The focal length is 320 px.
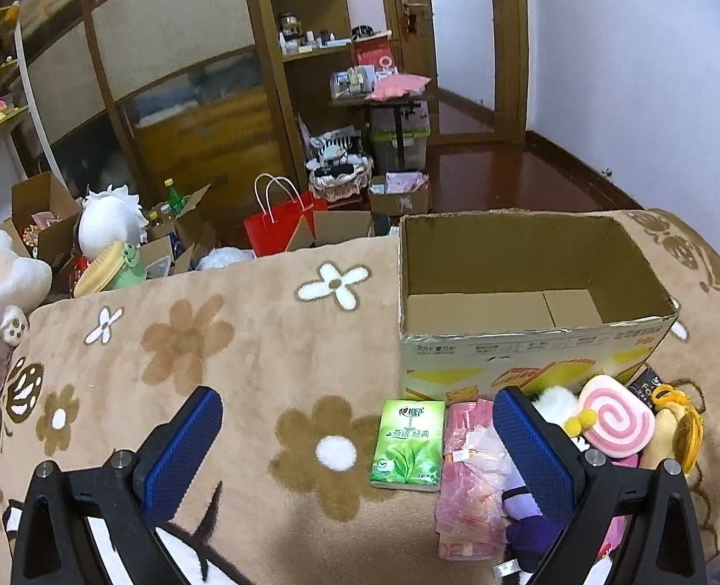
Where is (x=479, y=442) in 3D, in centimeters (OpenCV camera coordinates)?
(9.4, 11.7, 22.3)

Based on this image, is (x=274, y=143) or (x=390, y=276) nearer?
(x=390, y=276)

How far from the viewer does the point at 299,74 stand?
44.80 inches

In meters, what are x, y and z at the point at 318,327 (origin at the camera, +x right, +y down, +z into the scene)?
(-0.047, 0.039, 0.359)

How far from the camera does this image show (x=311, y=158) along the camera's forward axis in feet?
4.156

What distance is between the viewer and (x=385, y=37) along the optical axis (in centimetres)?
123.5

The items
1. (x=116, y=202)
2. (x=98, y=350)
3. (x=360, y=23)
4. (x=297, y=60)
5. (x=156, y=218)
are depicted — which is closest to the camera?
(x=98, y=350)

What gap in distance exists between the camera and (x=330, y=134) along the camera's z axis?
4.066ft

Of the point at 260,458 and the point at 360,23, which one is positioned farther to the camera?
the point at 360,23

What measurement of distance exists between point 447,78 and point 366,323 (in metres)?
1.881

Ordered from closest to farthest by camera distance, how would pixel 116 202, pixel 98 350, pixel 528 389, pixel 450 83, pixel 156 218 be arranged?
pixel 528 389 < pixel 98 350 < pixel 116 202 < pixel 156 218 < pixel 450 83

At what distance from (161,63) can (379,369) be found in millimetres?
1305

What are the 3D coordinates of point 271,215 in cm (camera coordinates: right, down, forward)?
(-24.2, -21.0, 84.2)

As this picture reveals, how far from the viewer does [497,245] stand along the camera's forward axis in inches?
12.11

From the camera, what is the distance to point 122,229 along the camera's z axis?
0.725 m

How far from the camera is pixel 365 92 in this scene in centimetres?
103.6

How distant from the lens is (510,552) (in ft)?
0.543

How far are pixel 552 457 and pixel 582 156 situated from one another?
2.004 meters

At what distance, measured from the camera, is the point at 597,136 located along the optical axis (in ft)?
4.016

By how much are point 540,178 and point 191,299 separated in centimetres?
179.0

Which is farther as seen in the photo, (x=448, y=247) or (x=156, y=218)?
(x=156, y=218)

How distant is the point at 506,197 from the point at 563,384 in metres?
1.378

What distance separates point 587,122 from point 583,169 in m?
0.285
